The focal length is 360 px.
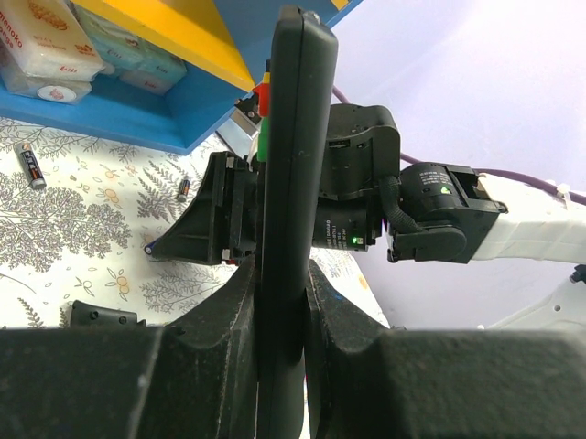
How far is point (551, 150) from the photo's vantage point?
25.87 inches

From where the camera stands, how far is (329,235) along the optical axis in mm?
296

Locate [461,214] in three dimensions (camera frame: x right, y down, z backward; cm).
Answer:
(13.1, -0.6, -26.6)

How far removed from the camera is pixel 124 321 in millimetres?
301

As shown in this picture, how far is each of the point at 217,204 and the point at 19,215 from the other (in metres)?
0.154

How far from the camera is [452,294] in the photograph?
0.758m

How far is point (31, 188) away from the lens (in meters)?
0.297

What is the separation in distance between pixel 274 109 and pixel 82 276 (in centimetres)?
28.3

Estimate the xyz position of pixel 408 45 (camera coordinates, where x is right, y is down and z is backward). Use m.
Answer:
(0.267, -0.386, -0.773)

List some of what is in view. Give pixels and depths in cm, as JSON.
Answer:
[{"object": "remote", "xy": [291, 165], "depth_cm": 7.9}]

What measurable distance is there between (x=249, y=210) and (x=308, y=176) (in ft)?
0.777

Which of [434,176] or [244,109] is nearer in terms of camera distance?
[434,176]

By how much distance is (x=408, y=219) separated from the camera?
0.271 metres

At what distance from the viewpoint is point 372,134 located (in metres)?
0.246

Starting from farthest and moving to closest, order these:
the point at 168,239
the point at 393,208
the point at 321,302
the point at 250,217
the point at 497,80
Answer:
the point at 497,80 > the point at 168,239 > the point at 250,217 > the point at 393,208 > the point at 321,302

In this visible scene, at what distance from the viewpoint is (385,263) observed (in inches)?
32.39

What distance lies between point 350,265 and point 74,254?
0.568 meters

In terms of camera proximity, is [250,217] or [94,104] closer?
[250,217]
